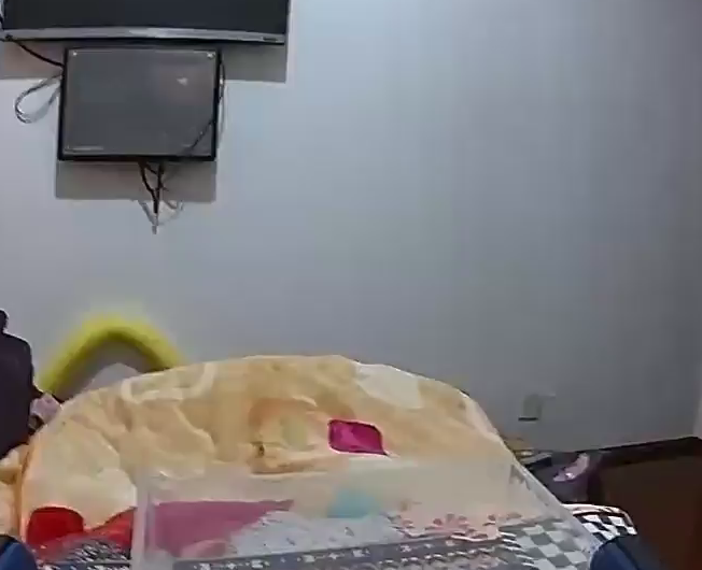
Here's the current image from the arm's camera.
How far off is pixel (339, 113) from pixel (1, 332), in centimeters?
Approx. 106.5 centimeters.
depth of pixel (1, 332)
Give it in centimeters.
Approx. 103.9 centimeters.
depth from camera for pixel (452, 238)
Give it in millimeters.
Approx. 1905 millimeters.
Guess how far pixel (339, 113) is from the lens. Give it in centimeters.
Approx. 175.2 centimeters.
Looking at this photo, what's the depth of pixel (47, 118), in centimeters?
Approx. 152.9 centimeters.
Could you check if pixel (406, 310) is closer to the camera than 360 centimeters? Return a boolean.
True
